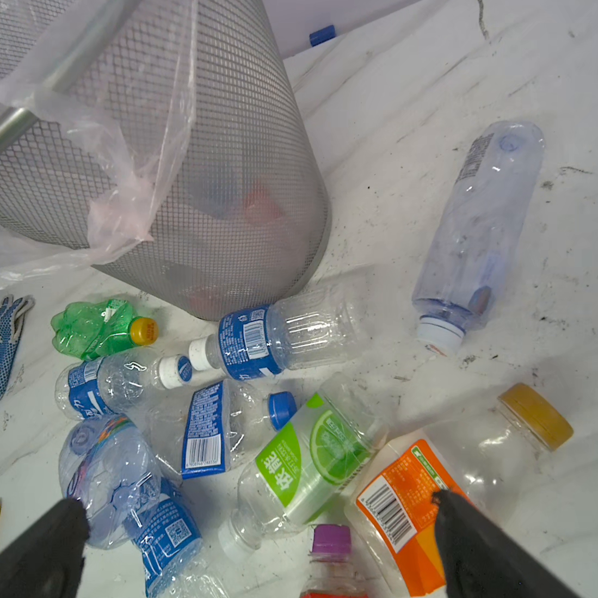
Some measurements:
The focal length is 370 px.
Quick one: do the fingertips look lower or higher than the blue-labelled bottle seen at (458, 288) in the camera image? lower
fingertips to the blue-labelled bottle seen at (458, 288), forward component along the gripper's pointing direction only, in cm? around 18.3 centimetres
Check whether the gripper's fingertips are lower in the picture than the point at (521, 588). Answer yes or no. no
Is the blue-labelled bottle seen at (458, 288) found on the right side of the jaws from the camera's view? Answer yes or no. yes
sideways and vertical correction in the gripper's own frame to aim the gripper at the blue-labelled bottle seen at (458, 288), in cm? right: 15.3 centimetres, then down: 2.5 centimetres
